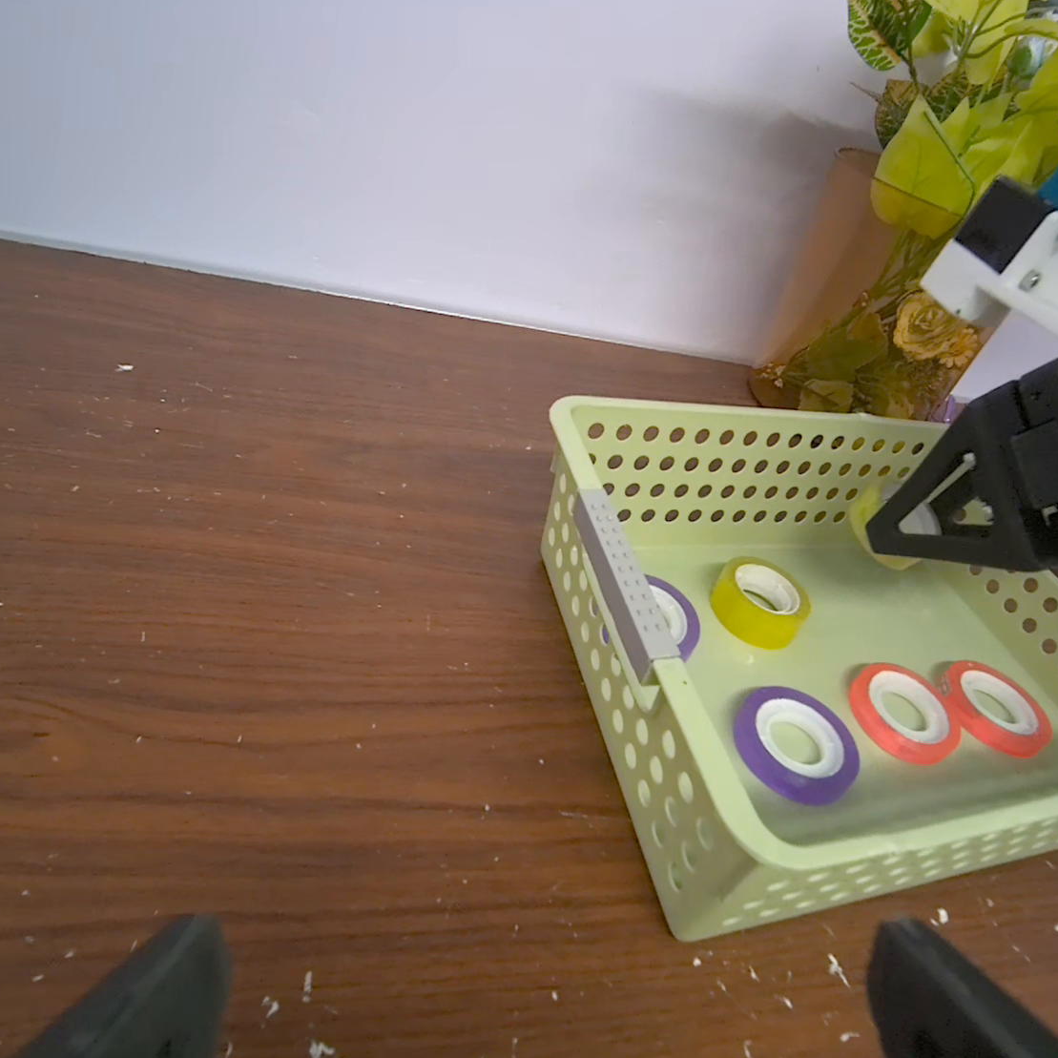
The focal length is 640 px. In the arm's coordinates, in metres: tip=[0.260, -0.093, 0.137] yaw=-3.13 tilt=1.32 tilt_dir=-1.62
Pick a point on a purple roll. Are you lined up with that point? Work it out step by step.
Purple roll: at (813, 782)
Going straight down, the gripper lands: below the image
Error right in the image: about 0.146 m
Error up in the image: about 0.111 m
Image right, in the arm's axes = (cos(yaw), sin(yaw)) = (cos(-3.13), sin(-3.13)) = (-1.000, -0.012)
Image up, in the arm's axes = (-sin(yaw), cos(yaw)) = (0.012, -1.000)
Move = error right * image right + error up * image up = 0.146 * (-1.000, -0.012) + 0.111 * (0.012, -1.000) = (-0.145, -0.113) m
Goal = tip + move = (0.260, -0.093) + (-0.145, -0.113) = (0.115, -0.206) m
Length of the move = sqrt((-0.145)^2 + (-0.113)^2) = 0.184 m
Lined up (within 0.02 m)? 0.184 >= 0.02, so no
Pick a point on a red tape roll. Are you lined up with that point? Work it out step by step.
Red tape roll: at (915, 742)
Going straight down, the gripper lands: below the image
Error right in the image: about 0.208 m
Error up in the image: about 0.139 m
Image right, in the arm's axes = (cos(yaw), sin(yaw)) = (cos(-3.13), sin(-3.13)) = (-1.000, -0.012)
Image up, in the arm's axes = (-sin(yaw), cos(yaw)) = (0.012, -1.000)
Move = error right * image right + error up * image up = 0.208 * (-1.000, -0.012) + 0.139 * (0.012, -1.000) = (-0.206, -0.141) m
Goal = tip + move = (0.260, -0.093) + (-0.206, -0.141) = (0.054, -0.234) m
Length of the move = sqrt((-0.206)^2 + (-0.141)^2) = 0.250 m
Lined up (within 0.02 m)? 0.250 >= 0.02, so no
